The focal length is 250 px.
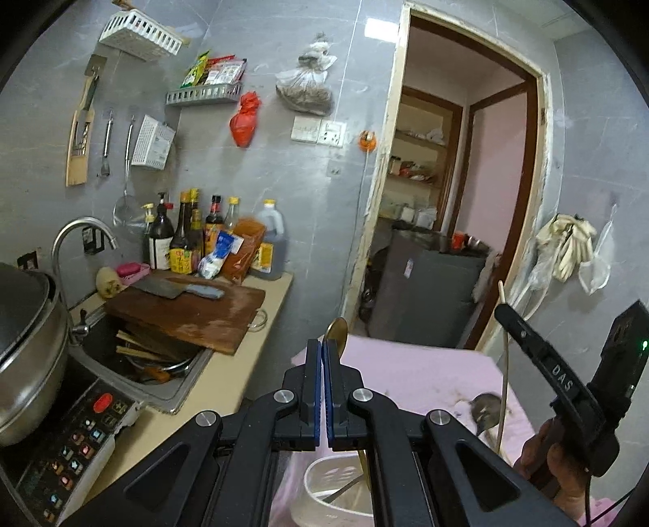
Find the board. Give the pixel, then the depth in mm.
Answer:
[195,316], 500 mm

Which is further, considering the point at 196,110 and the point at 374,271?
the point at 374,271

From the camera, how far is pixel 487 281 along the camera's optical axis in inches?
46.28

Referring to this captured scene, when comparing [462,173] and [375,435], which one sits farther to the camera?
[462,173]

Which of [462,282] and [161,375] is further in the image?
[462,282]

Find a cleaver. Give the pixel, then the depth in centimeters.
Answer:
(178, 288), 58.0 centimeters

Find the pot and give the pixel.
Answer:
(28,345)

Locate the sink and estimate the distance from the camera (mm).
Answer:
[137, 365], 414 mm

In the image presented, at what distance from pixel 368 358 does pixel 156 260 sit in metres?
0.677

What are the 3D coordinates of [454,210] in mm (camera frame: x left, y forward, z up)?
(-1102, 1785, 600)

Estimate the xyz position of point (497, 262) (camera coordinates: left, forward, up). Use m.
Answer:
(-0.977, 1.123, 0.115)

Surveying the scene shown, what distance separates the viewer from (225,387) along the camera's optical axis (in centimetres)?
37.9

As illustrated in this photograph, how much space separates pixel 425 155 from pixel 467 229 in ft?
2.655

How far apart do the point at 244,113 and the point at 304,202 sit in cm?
36.7

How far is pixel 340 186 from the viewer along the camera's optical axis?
77.4 cm

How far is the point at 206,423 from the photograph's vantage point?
2.48 inches

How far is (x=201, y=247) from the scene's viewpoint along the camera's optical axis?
771mm

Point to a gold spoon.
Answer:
(337,335)

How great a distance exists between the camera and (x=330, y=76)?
619 millimetres

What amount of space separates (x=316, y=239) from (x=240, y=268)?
275 mm

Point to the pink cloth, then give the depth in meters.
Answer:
[414, 369], 0.517 meters

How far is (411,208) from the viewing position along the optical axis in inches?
79.34

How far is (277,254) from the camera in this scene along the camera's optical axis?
0.795 m
